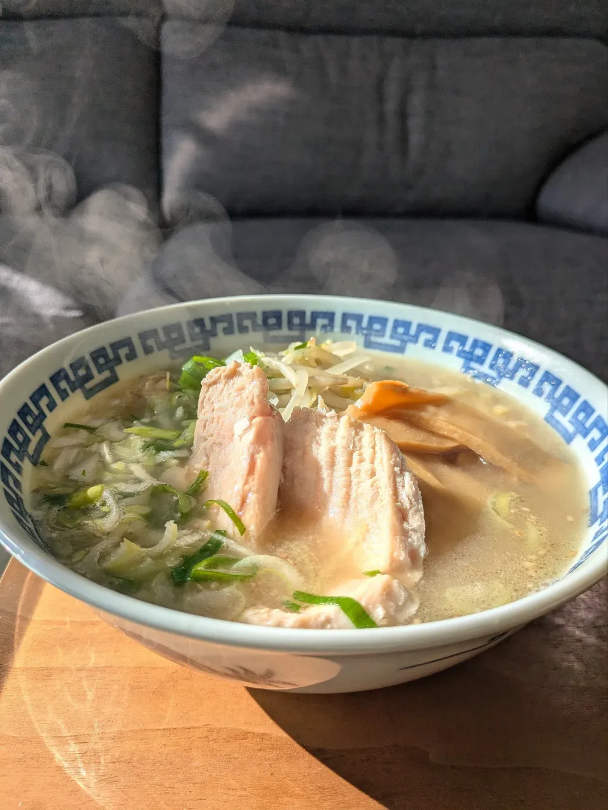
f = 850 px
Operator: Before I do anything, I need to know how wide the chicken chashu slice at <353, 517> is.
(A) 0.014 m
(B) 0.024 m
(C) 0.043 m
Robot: C
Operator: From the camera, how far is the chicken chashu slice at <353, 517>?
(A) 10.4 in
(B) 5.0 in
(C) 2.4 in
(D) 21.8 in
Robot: A
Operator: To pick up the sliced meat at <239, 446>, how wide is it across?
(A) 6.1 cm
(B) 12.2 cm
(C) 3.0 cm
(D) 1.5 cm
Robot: C
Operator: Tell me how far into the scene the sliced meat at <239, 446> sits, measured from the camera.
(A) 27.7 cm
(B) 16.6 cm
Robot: A
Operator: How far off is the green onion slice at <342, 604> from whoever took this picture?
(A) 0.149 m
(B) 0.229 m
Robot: B
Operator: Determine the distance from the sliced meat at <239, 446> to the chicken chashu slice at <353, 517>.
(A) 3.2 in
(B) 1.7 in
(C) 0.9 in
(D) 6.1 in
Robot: B
